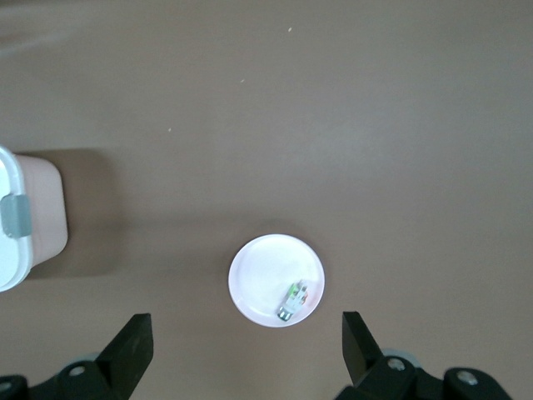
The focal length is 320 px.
Estimate the distance between the camera and the pink plate at [265, 279]. Answer in centimeters. Return JSON.
=> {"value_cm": 63.6}
Would you mind estimating how wide the pink plate at [265, 279] is? Answer in centimeters. Return JSON.
=> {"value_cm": 18.8}
